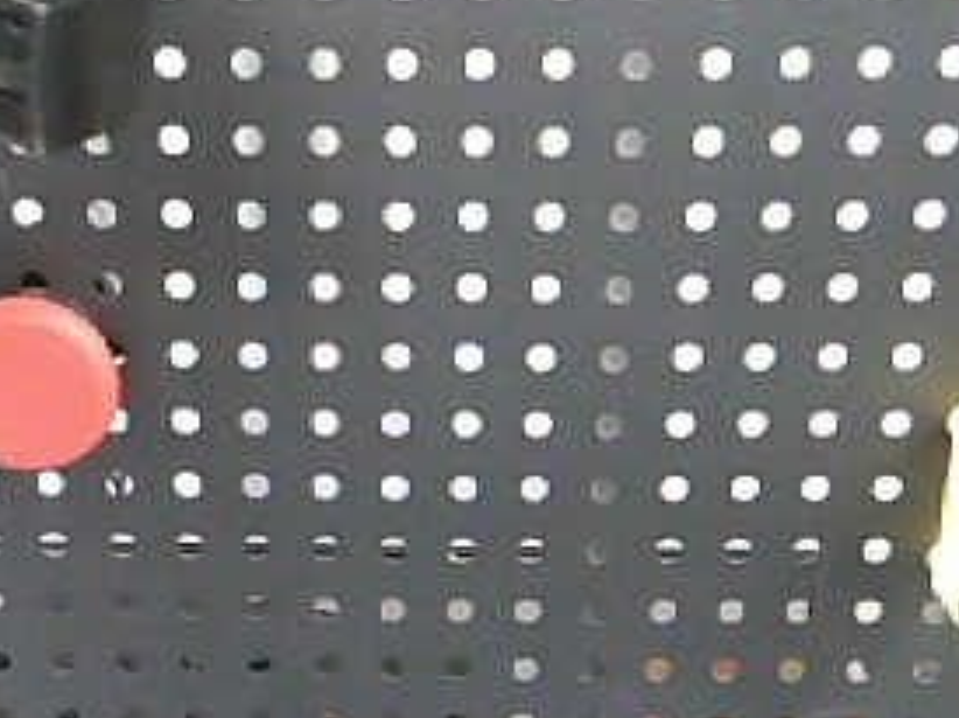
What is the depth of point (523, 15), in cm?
34.5
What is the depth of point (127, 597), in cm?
40.7
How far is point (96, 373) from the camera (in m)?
0.36
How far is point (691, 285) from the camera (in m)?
0.37
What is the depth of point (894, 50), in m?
0.35
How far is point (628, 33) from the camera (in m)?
0.35
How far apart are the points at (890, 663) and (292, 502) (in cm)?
14.8
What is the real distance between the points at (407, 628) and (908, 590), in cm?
11.7
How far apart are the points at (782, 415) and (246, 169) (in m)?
0.13
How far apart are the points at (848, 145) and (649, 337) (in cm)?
5.6
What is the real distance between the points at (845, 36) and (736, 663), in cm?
14.4
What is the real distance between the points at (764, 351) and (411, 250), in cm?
8.0
